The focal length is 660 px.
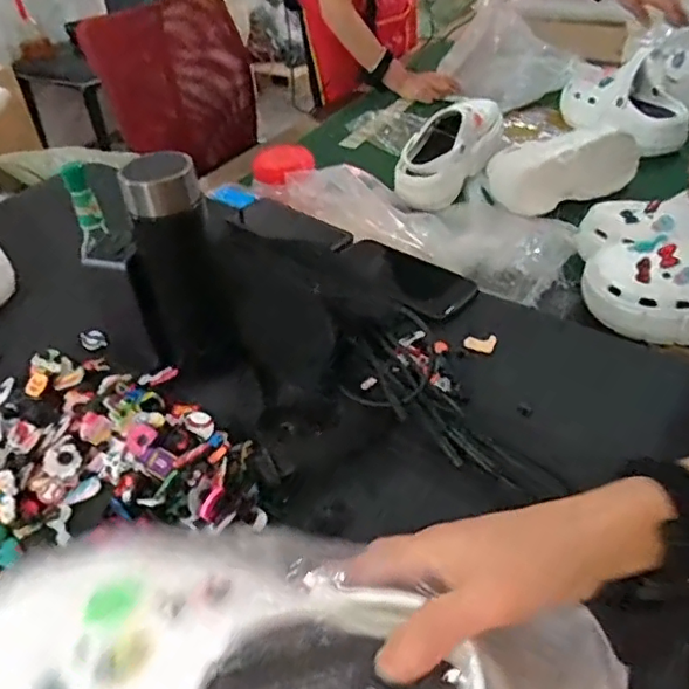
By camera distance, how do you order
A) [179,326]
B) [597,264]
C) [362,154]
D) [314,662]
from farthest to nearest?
[362,154] > [597,264] > [179,326] > [314,662]

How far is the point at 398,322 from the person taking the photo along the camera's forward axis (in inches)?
24.45

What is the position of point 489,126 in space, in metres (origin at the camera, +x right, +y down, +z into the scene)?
(0.240, -0.360, 1.067)

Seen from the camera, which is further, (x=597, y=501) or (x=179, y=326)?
(x=179, y=326)

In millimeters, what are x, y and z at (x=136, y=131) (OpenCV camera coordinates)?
(-547, -560, 1717)

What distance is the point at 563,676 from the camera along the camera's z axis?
351 millimetres

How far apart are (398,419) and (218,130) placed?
1531 millimetres

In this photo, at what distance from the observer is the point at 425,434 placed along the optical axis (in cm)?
53.4

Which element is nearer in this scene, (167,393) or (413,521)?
(413,521)

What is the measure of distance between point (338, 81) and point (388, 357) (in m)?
1.251

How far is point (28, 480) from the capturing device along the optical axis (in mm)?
540

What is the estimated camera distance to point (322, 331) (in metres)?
0.594

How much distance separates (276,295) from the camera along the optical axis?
0.601 m

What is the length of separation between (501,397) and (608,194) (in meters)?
0.566

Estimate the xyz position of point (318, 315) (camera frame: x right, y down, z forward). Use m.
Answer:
(-0.023, -0.027, 0.600)

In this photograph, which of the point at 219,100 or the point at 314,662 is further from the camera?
the point at 219,100

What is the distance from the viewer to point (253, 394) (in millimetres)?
567

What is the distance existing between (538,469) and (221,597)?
29.3 centimetres

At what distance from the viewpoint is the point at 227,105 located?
72.09 inches

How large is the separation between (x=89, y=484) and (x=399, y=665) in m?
0.350

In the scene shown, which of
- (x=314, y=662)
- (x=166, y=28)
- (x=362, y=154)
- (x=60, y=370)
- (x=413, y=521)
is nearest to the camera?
(x=314, y=662)

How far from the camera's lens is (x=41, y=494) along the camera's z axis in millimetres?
535

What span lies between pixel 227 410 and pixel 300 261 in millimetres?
162
